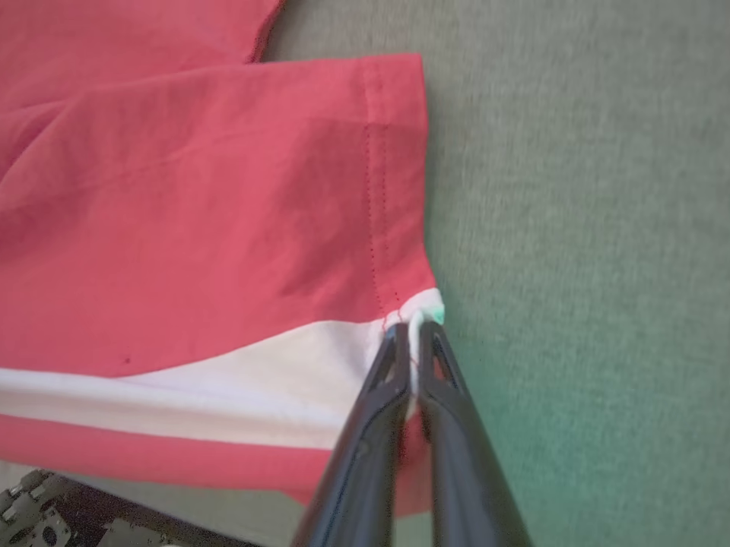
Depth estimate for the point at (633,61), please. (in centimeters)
11.7 centimeters, roughly.

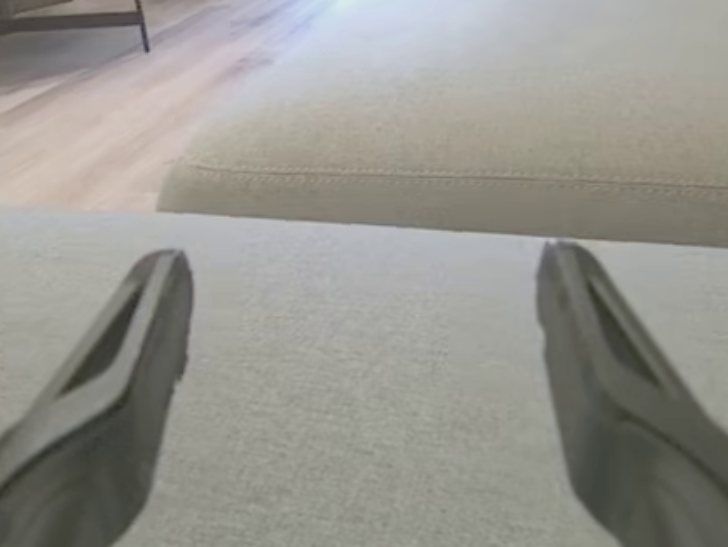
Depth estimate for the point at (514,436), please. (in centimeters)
28.1 centimeters, roughly.

